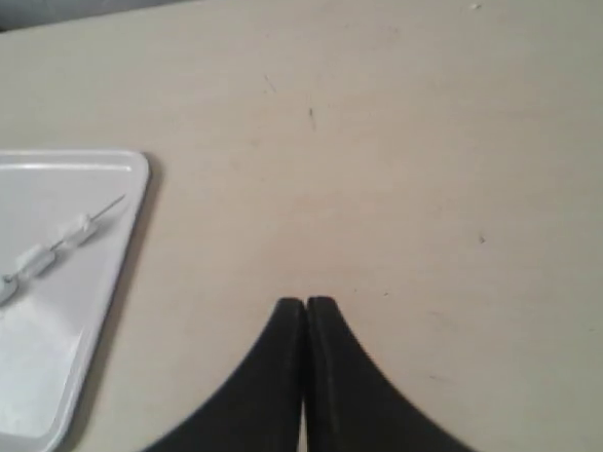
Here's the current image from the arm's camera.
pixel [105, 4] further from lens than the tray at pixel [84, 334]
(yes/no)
Yes.
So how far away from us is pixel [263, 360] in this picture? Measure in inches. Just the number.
3.5
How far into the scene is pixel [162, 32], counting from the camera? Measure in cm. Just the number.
55.0
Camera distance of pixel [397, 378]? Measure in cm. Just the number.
33.9
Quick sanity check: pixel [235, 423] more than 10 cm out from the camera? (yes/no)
No.
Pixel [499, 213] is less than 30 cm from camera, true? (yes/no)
No.
